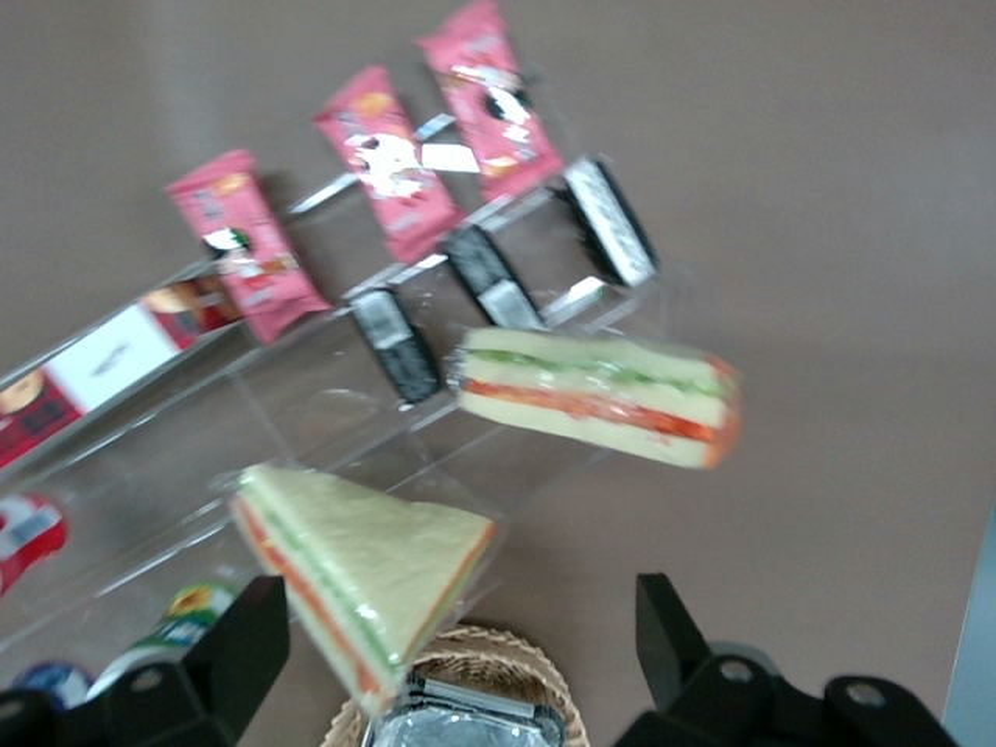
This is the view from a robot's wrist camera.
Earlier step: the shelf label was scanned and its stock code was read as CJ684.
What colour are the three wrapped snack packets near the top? They are pink.
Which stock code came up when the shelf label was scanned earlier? The stock code was CJ684.
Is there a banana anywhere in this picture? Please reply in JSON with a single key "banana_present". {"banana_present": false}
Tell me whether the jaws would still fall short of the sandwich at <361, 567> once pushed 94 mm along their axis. Yes.
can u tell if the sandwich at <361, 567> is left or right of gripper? Left.
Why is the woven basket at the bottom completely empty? It isn't empty; there are shiny, dark-edged packages in it.
